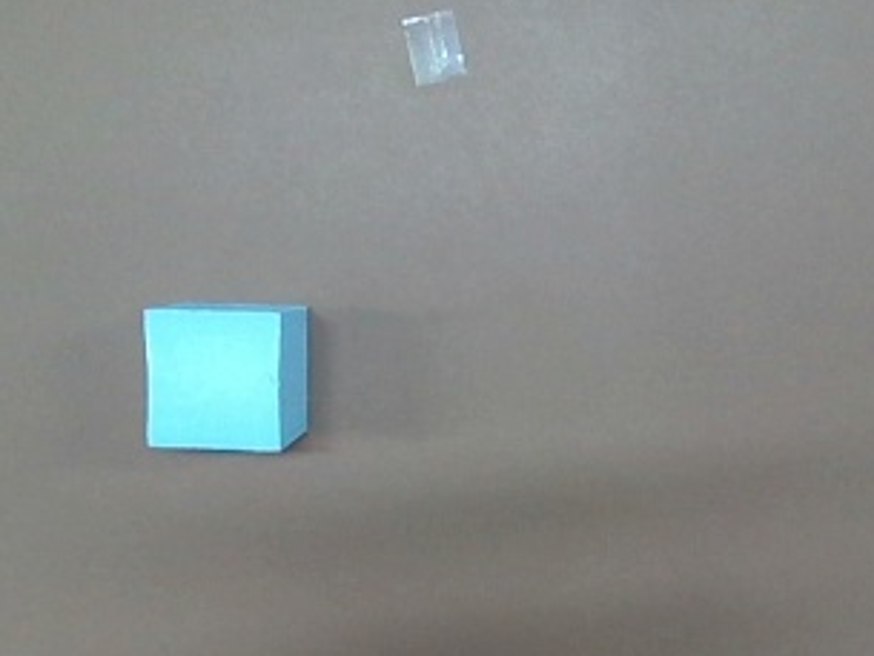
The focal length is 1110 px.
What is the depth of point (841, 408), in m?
0.541
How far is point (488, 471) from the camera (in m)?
0.551
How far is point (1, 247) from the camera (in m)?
0.535
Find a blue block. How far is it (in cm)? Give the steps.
Pixel: (227, 362)
Opposite edges: (147, 378), (308, 378)
Apparent size = 308 - 147 = 161 px
Real size ≈ 7.2 cm
Depth = focal length × real size / apparent size = 1110 × 7.2 / 161 = 49.6 cm
